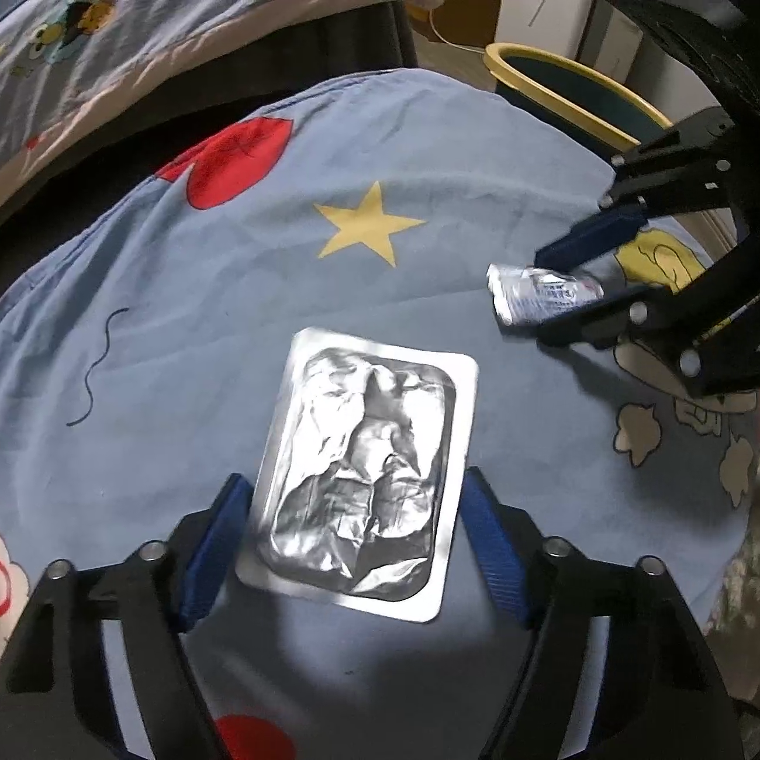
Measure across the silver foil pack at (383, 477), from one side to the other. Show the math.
True size ≈ 6.8 cm
Edges: (264, 454), (459, 492)
Apparent size = √((459 - 264)² + (492 - 454)²) = 199 px
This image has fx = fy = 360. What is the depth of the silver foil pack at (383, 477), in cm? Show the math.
Depth = focal length × true size / apparent size = 360 × 6.8 / 199 = 12.3 cm
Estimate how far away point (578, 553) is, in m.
0.067
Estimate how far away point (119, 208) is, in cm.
15.2
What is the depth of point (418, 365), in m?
0.132
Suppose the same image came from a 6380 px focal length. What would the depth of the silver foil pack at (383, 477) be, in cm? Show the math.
Depth = focal length × true size / apparent size = 6380 × 6.8 / 199 = 218.0 cm
